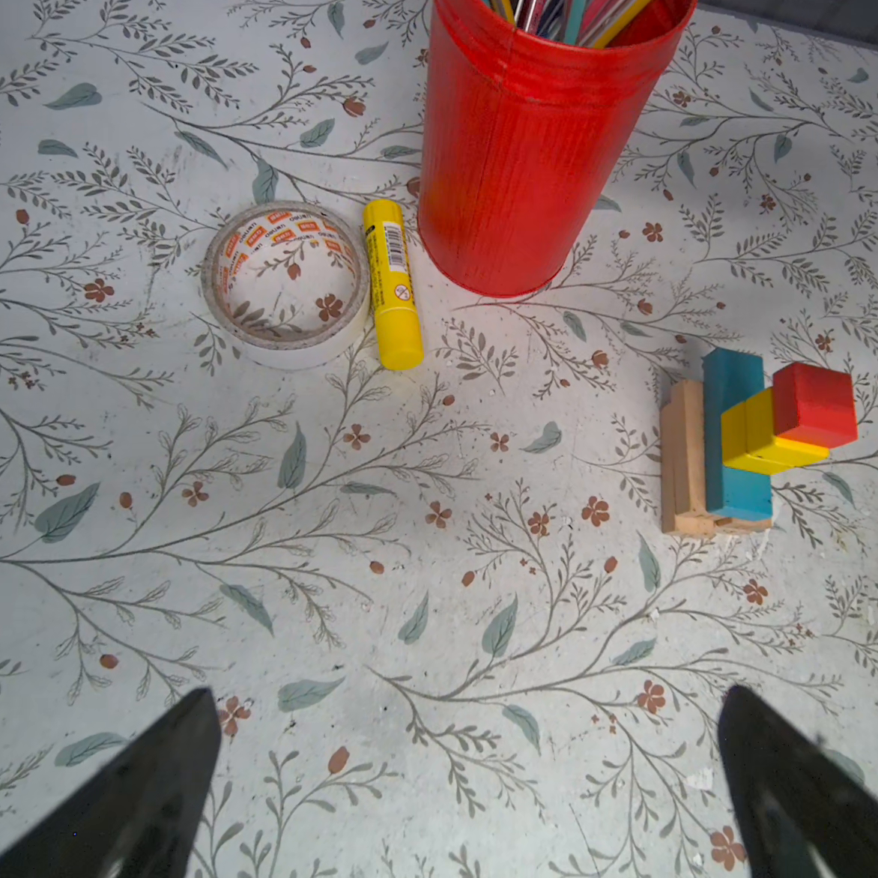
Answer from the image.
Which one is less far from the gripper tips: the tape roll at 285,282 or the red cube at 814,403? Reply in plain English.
I'd say the red cube.
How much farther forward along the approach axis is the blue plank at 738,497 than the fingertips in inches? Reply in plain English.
Roughly 6.3in ahead of the tips.
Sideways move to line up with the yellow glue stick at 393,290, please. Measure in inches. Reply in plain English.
Roughly 1.5in to the left.
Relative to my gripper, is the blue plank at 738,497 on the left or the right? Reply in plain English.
Confirmed: right.
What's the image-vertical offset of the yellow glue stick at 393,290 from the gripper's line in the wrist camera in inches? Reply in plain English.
Just 0.9in up.
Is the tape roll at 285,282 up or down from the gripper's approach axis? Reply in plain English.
For pointing at the tape roll at 285,282, the required vertical shift in gripper coordinates is up.
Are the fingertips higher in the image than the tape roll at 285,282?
No.
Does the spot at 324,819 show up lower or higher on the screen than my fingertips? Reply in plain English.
The spot at 324,819 is lower in the photo.
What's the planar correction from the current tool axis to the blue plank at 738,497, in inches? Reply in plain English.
Move the gripper 5.7in to the right and 2.5in down.
